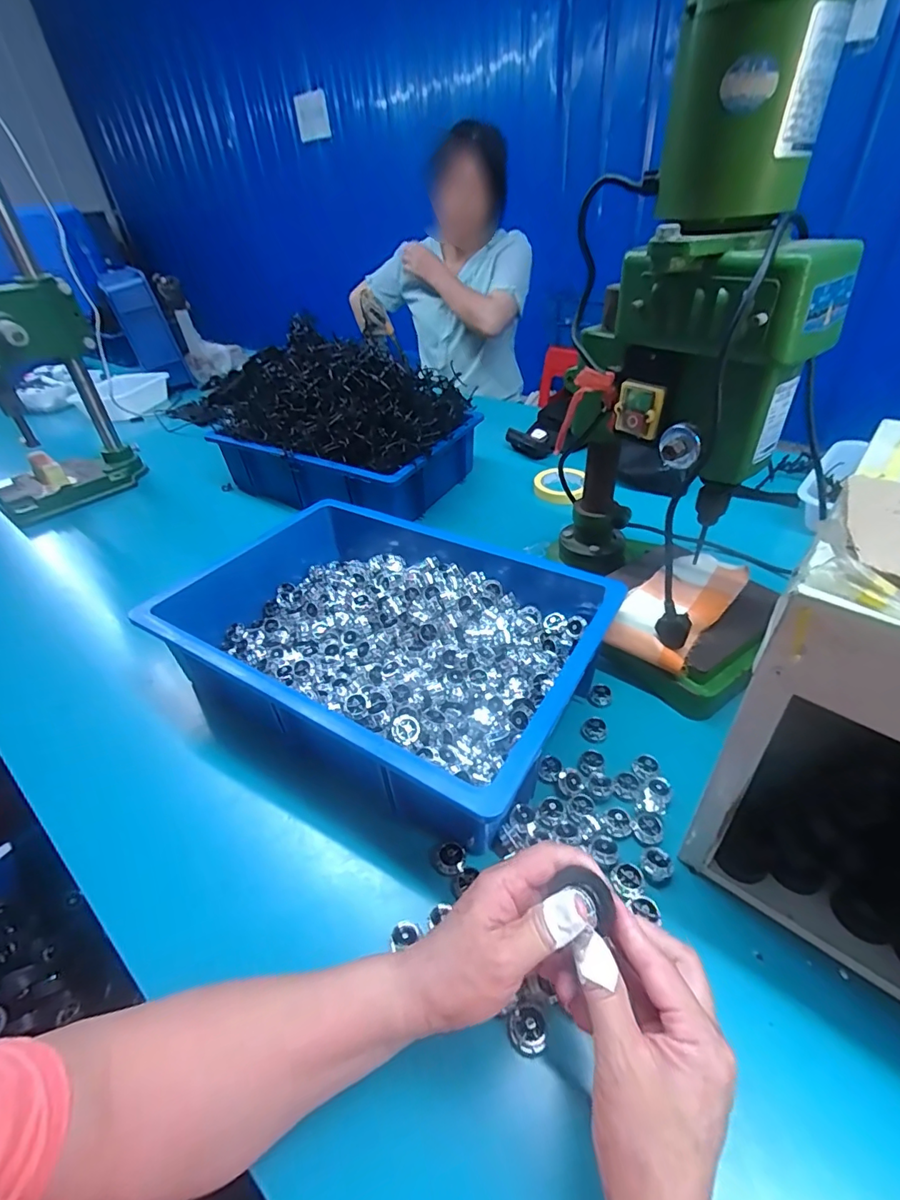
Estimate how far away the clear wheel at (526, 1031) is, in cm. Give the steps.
Edges: (526, 1004), (526, 1058)
Physical size ~ 3.4 cm
Apparent size = 1058 - 1004 = 54 px
Focal length ~ 500 px
Depth = focal length * physical size / apparent size = 500 * 3.4 / 54 = 31.5 cm
